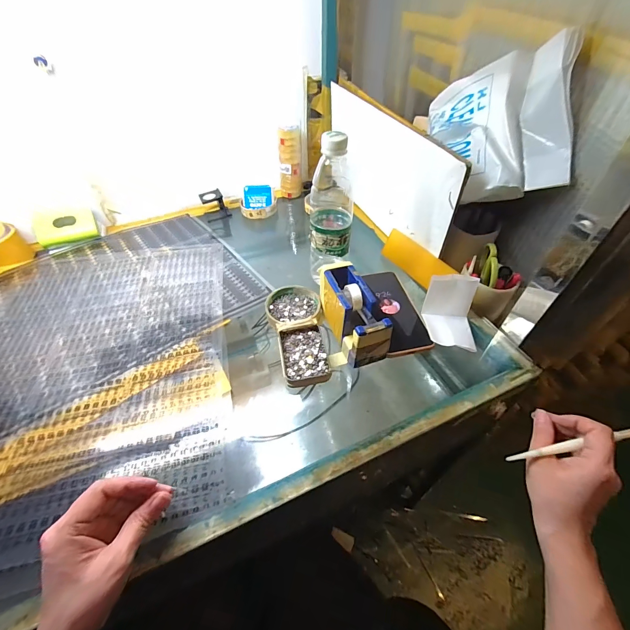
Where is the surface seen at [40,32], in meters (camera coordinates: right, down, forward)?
(-0.494, -0.509, 0.564)

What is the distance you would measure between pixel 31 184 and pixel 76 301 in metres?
0.37

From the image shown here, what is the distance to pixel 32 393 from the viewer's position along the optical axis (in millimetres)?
396

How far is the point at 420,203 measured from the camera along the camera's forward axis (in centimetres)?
50.9

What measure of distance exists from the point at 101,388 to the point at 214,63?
0.85m

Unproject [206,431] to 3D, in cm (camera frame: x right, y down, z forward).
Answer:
(-12.3, 13.3, 35.6)

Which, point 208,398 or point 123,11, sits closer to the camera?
point 208,398

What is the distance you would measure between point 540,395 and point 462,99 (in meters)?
0.69

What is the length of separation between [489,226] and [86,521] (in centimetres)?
64.2

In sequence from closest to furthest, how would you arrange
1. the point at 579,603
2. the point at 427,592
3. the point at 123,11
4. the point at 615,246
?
the point at 579,603
the point at 615,246
the point at 123,11
the point at 427,592

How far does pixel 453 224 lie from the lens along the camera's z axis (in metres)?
0.54

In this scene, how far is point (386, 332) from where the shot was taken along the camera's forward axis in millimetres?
373

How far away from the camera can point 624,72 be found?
0.33m

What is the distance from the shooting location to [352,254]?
0.88 m

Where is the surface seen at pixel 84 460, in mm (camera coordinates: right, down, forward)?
(-250, 157, 339)

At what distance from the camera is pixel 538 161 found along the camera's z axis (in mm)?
408

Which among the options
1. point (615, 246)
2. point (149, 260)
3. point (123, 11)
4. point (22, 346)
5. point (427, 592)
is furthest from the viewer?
point (427, 592)

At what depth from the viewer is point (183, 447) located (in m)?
0.34

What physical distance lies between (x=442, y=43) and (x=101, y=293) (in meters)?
0.74

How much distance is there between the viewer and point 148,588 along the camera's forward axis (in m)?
0.46

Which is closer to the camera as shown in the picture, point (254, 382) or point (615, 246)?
point (615, 246)

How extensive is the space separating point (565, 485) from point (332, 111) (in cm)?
75.3
